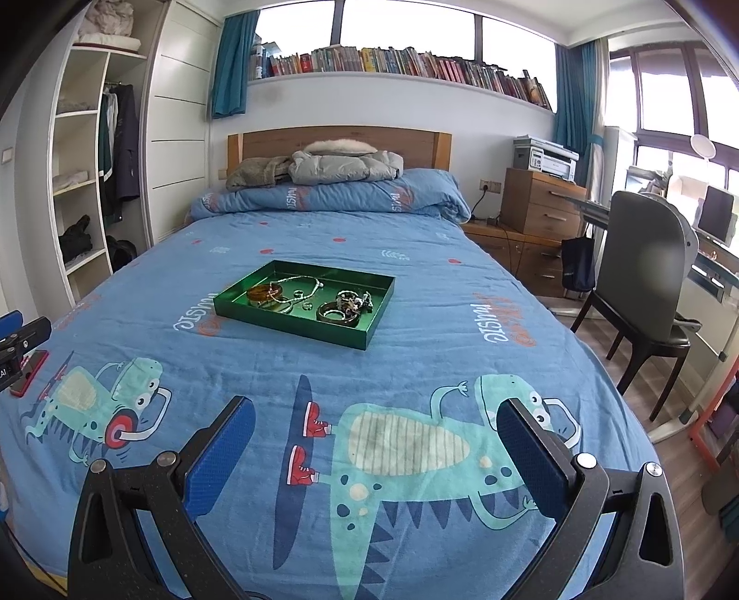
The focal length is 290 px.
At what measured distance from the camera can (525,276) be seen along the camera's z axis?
174.5cm

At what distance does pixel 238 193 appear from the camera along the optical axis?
1.332 meters

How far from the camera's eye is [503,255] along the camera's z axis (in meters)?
1.668

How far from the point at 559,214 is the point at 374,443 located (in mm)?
1918

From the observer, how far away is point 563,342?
1.562 feet

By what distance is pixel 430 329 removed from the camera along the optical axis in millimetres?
487

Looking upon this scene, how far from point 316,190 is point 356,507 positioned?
143.7cm

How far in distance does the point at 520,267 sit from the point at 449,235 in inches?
32.89

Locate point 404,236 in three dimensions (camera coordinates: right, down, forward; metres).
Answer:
(0.106, -0.297, 1.050)

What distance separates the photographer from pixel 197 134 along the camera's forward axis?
1446 mm

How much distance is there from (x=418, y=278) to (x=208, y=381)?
0.519 m

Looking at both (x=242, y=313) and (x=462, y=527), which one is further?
(x=242, y=313)

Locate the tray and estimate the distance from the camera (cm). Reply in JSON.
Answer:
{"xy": [296, 323], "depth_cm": 43.7}

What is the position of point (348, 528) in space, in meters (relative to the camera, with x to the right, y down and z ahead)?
(-0.026, 0.197, 0.208)

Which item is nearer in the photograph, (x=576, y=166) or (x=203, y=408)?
(x=203, y=408)

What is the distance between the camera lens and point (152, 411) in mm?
282

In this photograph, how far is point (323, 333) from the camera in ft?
1.417

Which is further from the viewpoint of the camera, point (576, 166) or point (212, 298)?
point (576, 166)
